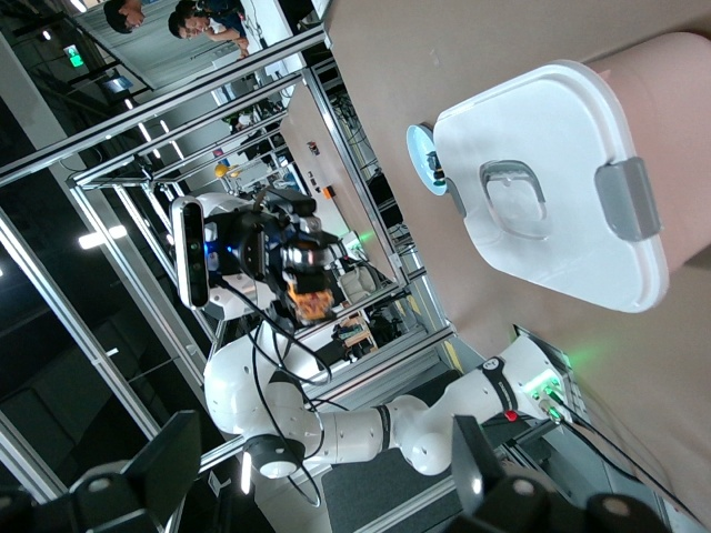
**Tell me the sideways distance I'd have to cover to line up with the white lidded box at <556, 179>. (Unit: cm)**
right 19.7

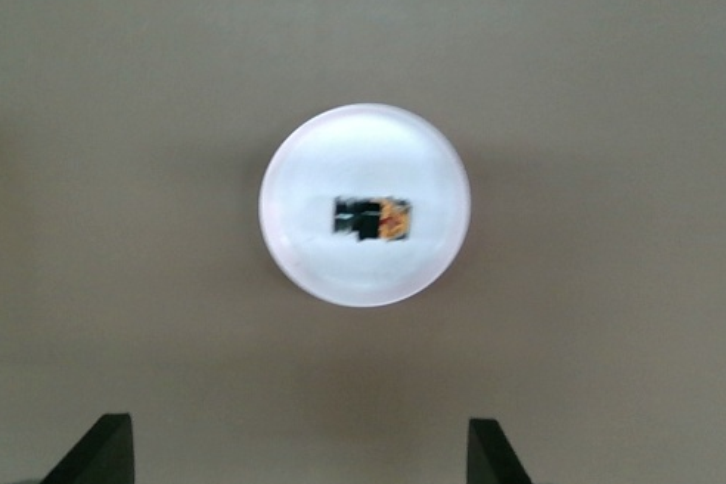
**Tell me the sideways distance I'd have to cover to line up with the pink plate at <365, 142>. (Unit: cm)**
right 3.3

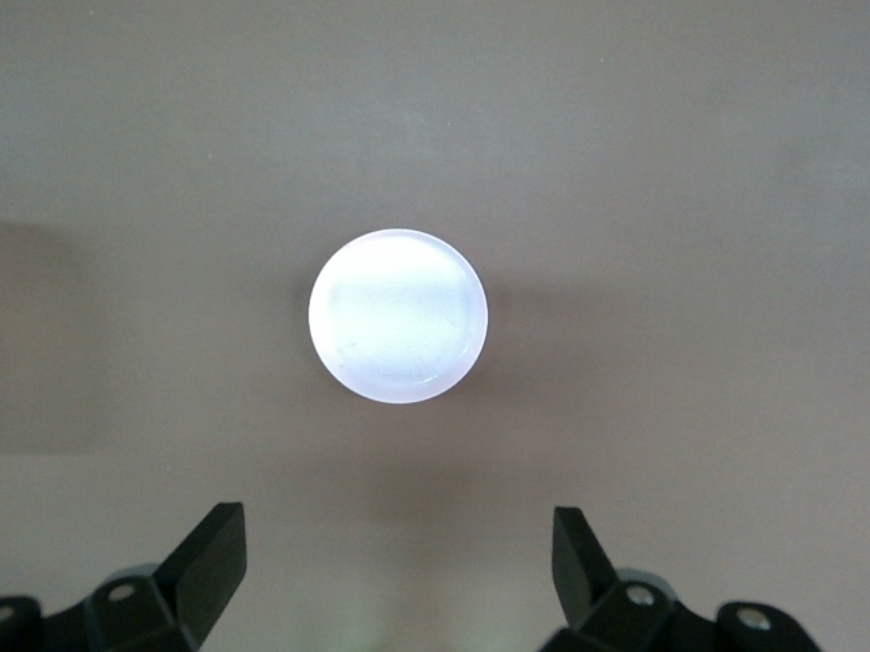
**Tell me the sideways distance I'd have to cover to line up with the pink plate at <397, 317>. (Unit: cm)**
left 2.9

